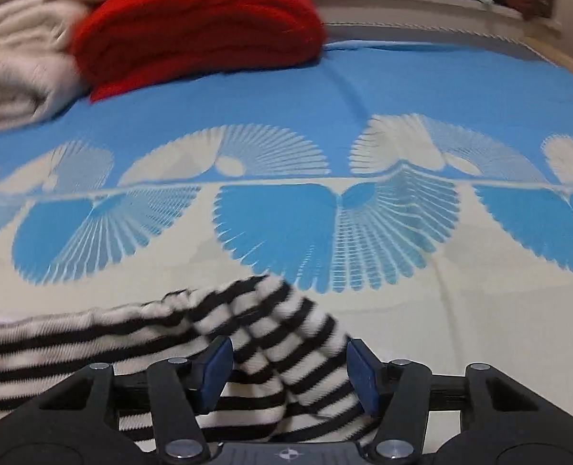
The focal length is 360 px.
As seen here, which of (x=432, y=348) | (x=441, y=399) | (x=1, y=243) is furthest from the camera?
(x=1, y=243)

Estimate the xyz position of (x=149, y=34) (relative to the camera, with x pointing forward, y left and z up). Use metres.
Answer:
(0.650, 0.295, 0.435)

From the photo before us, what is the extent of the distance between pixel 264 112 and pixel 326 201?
0.264 meters

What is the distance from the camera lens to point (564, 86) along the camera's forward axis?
0.654m

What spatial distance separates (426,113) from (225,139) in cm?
31.4

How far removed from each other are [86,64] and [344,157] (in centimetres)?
67.8

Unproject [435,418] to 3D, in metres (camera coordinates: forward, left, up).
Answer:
(0.177, -0.088, -0.108)

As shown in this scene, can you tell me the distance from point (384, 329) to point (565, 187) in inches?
13.57

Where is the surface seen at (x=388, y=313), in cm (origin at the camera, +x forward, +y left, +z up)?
(26.3, -7.9, -6.2)

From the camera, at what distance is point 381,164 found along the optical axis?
0.416 meters

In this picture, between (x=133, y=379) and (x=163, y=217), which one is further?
(x=163, y=217)

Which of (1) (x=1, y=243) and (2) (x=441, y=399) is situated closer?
(2) (x=441, y=399)

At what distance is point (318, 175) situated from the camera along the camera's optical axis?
41.2cm

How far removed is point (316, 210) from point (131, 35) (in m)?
0.620

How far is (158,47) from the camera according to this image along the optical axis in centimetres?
68.4

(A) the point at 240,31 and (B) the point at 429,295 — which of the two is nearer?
(B) the point at 429,295

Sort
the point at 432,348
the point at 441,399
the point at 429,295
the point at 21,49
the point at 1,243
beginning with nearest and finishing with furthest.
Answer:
the point at 441,399
the point at 432,348
the point at 429,295
the point at 1,243
the point at 21,49

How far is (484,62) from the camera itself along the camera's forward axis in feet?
2.444

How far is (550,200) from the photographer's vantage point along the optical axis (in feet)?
1.142

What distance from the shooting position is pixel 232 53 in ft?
2.341

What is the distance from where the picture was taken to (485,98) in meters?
0.574

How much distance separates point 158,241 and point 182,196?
7.4cm

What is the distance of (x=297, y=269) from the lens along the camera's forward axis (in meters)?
0.308
